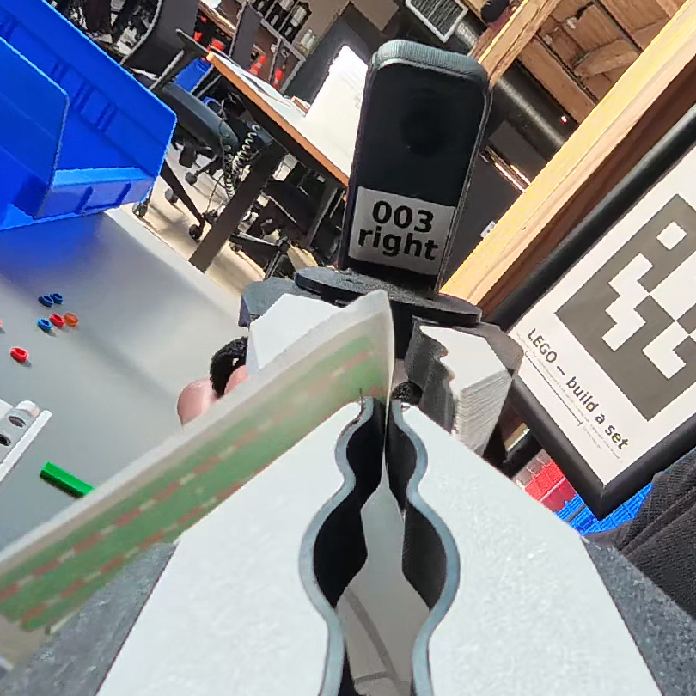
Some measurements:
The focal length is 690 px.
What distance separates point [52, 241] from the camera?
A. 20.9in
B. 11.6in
A

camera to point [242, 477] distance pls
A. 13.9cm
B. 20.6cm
A

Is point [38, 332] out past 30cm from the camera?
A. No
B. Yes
B

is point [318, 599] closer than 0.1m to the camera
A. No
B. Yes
B

